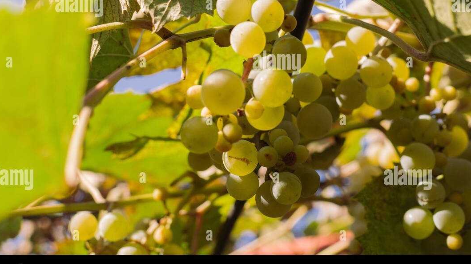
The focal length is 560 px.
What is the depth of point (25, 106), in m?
0.119
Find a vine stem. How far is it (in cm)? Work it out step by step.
Location: (373, 29)
Opposite edges: (317, 14), (430, 56)
Size in the image = sqrt((430 - 317)^2 + (56 - 14)^2) = 121 px
True size: about 4.5 cm
Distance = focal length * true size / size in the image = 560 * 4.5 / 121 = 20.8 cm
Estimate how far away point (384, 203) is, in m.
0.263
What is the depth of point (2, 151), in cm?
11.8
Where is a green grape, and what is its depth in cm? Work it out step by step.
Location: (223, 91)
Opposite edges: (221, 114), (224, 68)
Size in the image = sqrt((224 - 221)^2 + (114 - 68)^2) = 46 px
True size: about 1.5 cm
Distance = focal length * true size / size in the image = 560 * 1.5 / 46 = 18.3 cm
